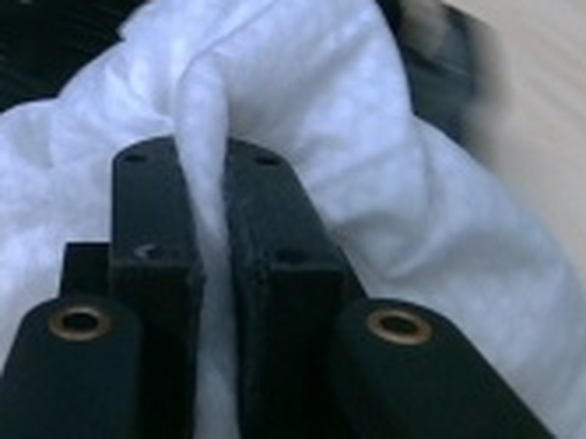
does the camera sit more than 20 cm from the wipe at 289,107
No.

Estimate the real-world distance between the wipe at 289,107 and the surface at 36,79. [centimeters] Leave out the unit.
4.9

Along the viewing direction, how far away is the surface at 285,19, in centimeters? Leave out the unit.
9.5

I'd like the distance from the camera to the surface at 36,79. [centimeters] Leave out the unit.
12.4

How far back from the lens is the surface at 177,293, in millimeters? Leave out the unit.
72

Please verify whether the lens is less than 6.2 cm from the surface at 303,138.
No.

